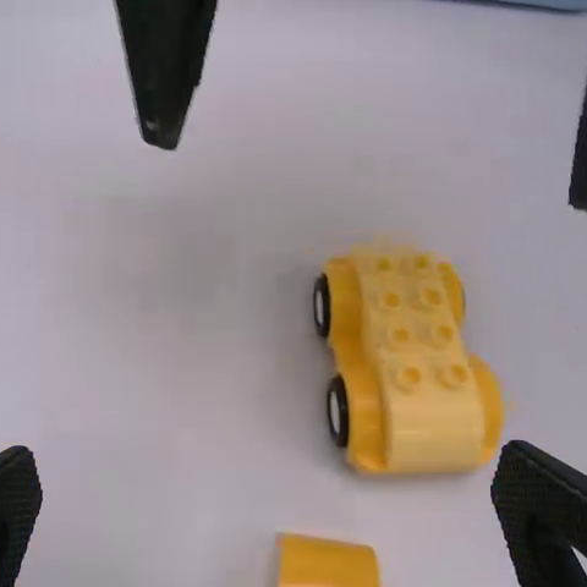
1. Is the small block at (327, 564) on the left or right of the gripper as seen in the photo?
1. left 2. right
2
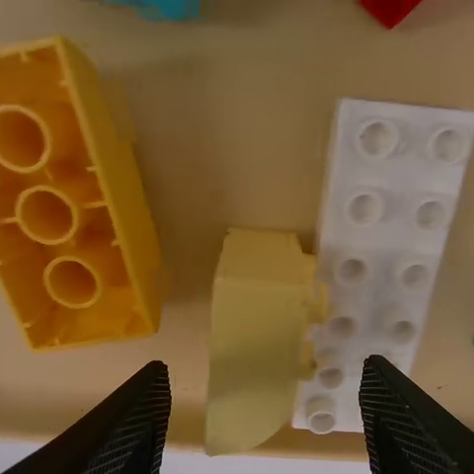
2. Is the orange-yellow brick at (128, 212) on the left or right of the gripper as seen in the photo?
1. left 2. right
1
